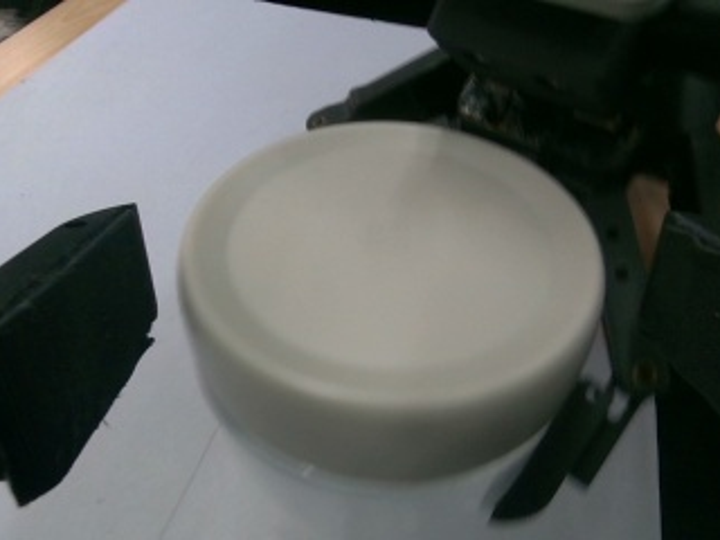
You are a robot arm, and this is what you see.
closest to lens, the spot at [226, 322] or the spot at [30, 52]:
The spot at [226, 322]
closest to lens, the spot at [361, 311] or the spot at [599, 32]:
The spot at [361, 311]
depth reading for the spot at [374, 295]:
7 centimeters
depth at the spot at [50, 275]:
7 centimeters
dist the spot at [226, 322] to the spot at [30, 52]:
54 centimeters
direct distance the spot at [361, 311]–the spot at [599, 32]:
8 centimeters
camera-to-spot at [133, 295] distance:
8 centimeters
